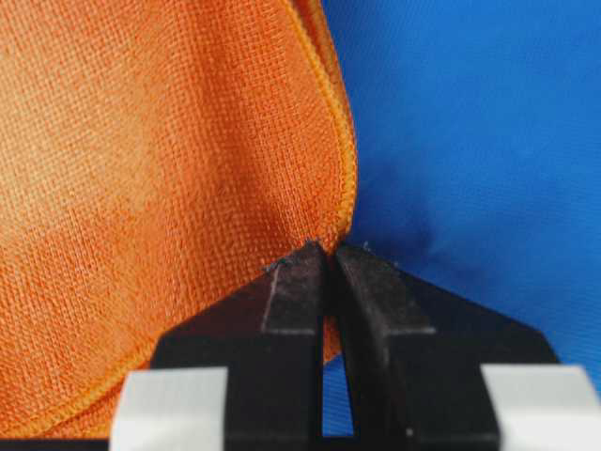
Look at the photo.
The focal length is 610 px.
In the real scene, point x=361, y=100 and point x=368, y=132 are separated by 1.0 cm, point to point.
The estimated depth of point x=361, y=100 from the camera is 17.3 cm.
The estimated depth of point x=368, y=132 from the camera is 17.2 cm.
The distance from the camera to point x=267, y=209 is 16.6 cm.
